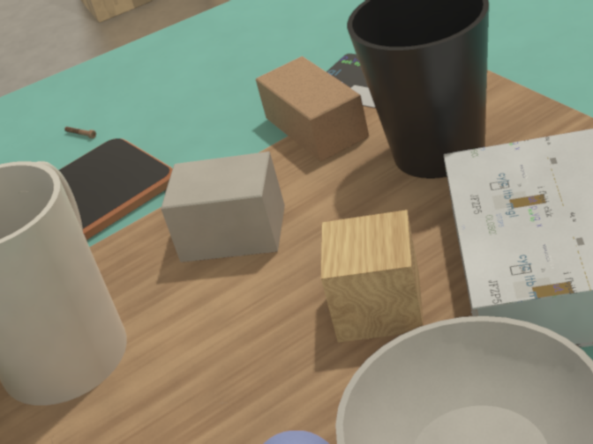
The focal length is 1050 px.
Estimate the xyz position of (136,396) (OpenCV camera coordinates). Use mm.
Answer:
(-79, 87, 520)

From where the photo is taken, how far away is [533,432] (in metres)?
0.447

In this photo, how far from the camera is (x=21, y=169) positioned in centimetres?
51.8

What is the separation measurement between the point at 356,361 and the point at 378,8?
212 millimetres

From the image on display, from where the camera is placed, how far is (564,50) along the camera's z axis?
2.252 ft

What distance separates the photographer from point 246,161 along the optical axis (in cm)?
58.9

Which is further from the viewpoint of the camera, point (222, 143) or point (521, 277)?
point (222, 143)

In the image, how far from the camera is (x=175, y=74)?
776 millimetres

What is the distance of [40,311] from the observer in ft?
1.619

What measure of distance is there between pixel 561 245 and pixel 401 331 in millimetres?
87

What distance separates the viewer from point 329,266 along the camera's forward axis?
19.67 inches

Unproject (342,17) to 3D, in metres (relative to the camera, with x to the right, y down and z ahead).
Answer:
(0.035, -0.154, 0.790)

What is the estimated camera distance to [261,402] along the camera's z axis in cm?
49.9

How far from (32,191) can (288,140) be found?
7.77 inches

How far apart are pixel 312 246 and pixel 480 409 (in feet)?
0.509
